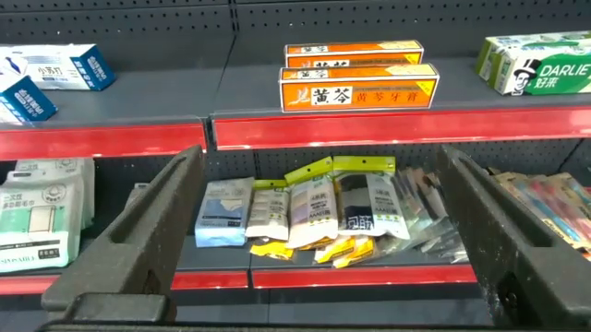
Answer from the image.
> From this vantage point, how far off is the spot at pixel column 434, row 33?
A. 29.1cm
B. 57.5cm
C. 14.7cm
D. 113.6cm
B
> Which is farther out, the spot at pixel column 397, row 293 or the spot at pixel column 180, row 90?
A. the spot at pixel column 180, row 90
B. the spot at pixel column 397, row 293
B
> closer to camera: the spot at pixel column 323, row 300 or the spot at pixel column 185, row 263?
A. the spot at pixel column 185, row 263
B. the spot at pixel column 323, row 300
A
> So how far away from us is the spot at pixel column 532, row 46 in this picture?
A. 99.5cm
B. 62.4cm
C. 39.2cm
C
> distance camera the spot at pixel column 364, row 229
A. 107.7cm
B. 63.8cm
B
